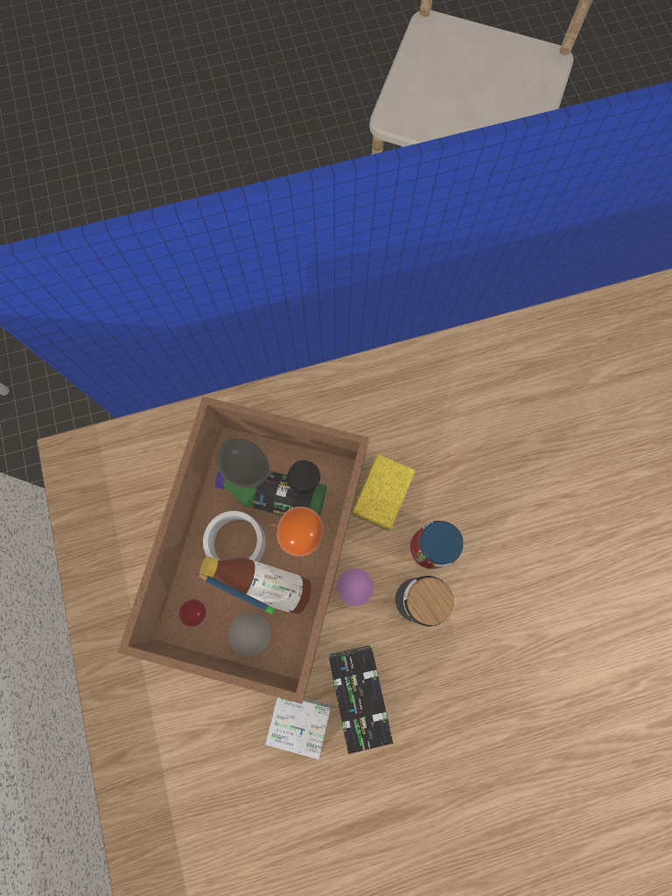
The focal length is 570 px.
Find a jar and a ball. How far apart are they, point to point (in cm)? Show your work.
Jar: pixel (437, 544), depth ~ 82.7 cm
Ball: pixel (355, 587), depth ~ 85.8 cm
Gap across the image ~ 13.6 cm
Depth gap = 85.8 - 82.7 = 3.1 cm
Distance = sqrt(gap across the image**2 + depth gap**2) = sqrt(13.6**2 + 3.1**2) = 13.9 cm
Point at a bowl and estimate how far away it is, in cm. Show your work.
Pixel: (242, 463)
Edges: (218, 451), (267, 475)
Span in the image = sqrt((267 - 218)**2 + (475 - 451)**2) = 55 px
True span ~ 8.3 cm
Distance from the camera = focal length * true span / span in the image = 570 * 8.3 / 55 = 86.0 cm
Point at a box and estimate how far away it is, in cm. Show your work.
Pixel: (298, 726)
Edges: (271, 718), (325, 731)
Span in the image = sqrt((325 - 271)**2 + (731 - 718)**2) = 56 px
True span ~ 8.1 cm
Distance from the camera = focal length * true span / span in the image = 570 * 8.1 / 56 = 82.4 cm
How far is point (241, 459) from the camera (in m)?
0.90
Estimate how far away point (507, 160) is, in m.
0.95
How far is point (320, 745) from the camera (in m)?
0.83
